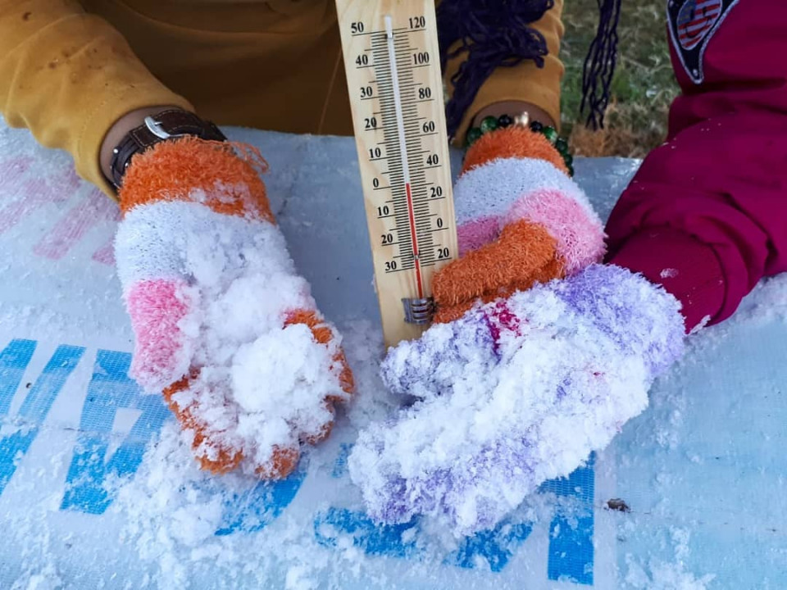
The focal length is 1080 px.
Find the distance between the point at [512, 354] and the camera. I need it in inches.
20.6
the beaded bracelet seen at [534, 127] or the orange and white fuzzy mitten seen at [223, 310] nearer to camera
orange and white fuzzy mitten
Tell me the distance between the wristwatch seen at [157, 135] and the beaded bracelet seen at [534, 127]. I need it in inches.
9.1
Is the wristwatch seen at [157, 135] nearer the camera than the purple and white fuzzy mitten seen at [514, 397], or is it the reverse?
purple and white fuzzy mitten
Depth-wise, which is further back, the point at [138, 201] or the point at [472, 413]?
point at [138, 201]
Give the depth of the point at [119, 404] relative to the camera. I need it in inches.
23.2
